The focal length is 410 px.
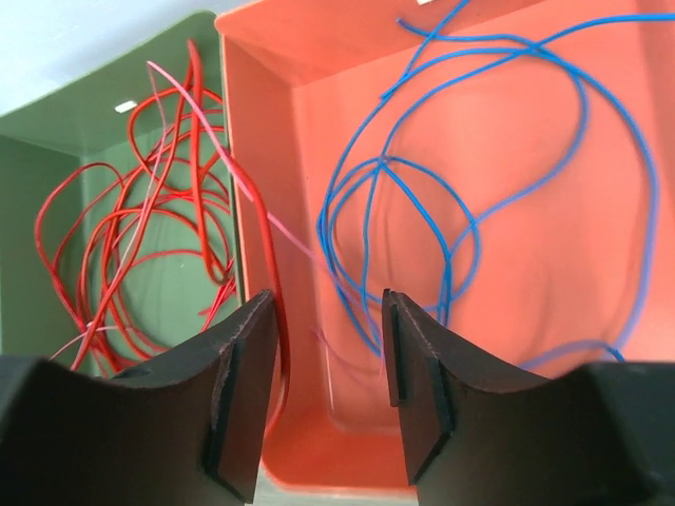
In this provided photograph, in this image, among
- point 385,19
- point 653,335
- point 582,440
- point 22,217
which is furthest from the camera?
point 22,217

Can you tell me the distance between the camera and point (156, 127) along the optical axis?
0.911 feet

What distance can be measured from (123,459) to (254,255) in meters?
0.128

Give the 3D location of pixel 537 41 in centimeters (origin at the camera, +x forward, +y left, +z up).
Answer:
(18.3, -8.9, 9.5)

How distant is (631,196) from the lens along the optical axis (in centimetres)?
16.6

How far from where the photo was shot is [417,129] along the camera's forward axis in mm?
204

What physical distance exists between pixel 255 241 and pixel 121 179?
166mm

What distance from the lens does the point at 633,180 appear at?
16.6 cm

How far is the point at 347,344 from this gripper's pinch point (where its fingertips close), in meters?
0.070

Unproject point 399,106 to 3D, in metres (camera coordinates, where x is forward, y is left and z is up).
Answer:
(0.209, -0.030, 0.074)

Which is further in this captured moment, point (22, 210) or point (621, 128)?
point (22, 210)

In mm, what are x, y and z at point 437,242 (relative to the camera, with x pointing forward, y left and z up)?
(196, -47, 5)

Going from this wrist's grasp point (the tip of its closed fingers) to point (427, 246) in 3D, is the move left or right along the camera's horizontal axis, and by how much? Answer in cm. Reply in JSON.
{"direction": "right", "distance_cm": 4.5}

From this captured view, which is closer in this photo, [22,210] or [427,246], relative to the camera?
[427,246]

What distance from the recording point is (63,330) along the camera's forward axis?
0.282 metres

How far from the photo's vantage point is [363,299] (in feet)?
0.684

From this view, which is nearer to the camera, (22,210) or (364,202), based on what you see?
(364,202)

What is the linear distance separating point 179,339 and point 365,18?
0.210 meters

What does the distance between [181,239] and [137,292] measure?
51mm

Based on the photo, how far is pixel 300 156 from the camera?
23.0 centimetres

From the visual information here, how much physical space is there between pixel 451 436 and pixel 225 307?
197mm

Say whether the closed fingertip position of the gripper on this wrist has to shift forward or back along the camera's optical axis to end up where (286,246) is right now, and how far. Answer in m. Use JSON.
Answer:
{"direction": "forward", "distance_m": 0.051}

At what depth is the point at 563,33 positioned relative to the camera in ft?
0.586

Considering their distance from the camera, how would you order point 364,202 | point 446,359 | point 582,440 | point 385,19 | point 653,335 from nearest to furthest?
point 582,440
point 446,359
point 653,335
point 385,19
point 364,202

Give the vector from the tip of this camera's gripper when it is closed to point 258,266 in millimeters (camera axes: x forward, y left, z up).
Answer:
(29, 32, 12)

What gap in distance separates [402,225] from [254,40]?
0.111 m

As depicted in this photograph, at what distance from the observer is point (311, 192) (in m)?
0.227
